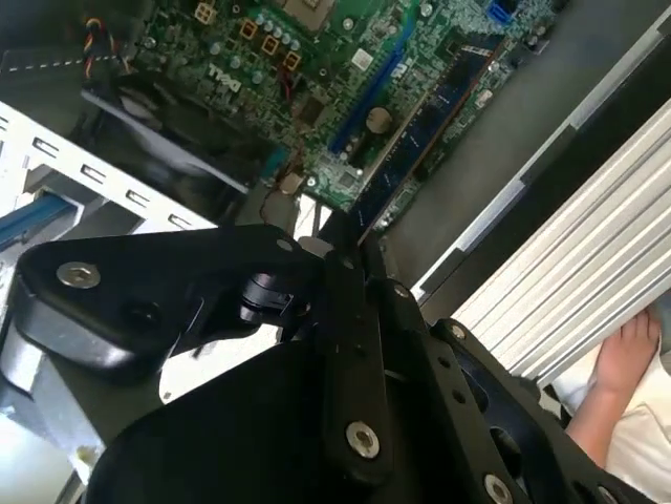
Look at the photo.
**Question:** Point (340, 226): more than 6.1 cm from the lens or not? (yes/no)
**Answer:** yes

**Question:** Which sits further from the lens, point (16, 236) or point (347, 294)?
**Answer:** point (16, 236)

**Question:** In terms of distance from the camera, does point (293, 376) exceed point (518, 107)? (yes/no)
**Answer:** no

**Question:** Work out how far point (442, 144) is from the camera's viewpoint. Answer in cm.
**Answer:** 34.4 cm

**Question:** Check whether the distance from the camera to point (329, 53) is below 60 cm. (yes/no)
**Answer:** yes

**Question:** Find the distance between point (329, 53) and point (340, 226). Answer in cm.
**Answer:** 21.7 cm

